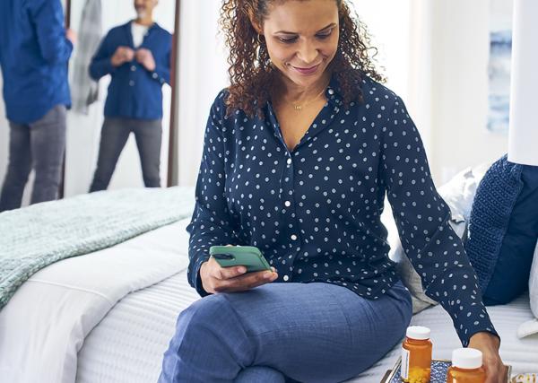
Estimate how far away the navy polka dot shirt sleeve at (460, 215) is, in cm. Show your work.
Opposite edges: (460, 171), (415, 313)
True span ~ 35.5 cm
Span in pixels = sqrt((460 - 415)**2 + (313 - 171)**2) = 149 px
Focal length ~ 770 px
Distance from the camera = focal length * true span / span in pixels = 770 * 35.5 / 149 = 183.5 cm
